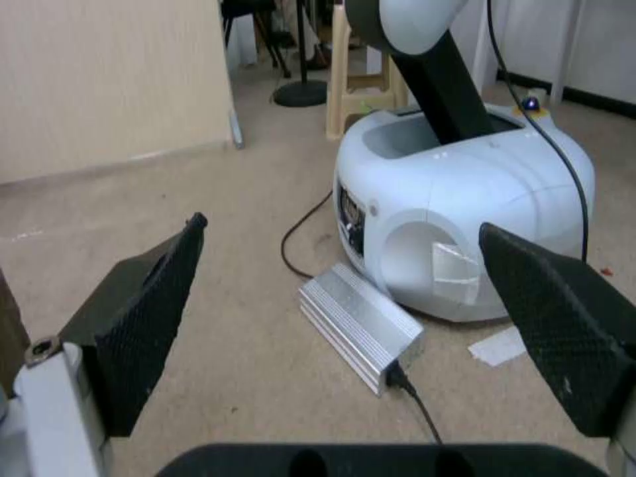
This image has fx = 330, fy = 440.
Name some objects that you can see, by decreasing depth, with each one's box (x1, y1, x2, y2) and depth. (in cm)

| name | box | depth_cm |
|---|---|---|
| black round stand base | [273, 80, 327, 107] | 187.8 |
| beige plastic stool | [326, 5, 407, 140] | 137.3 |
| silver metal power adapter | [299, 264, 424, 396] | 58.9 |
| white paper piece | [468, 327, 526, 367] | 58.2 |
| white mobile robot base | [333, 107, 594, 321] | 57.4 |

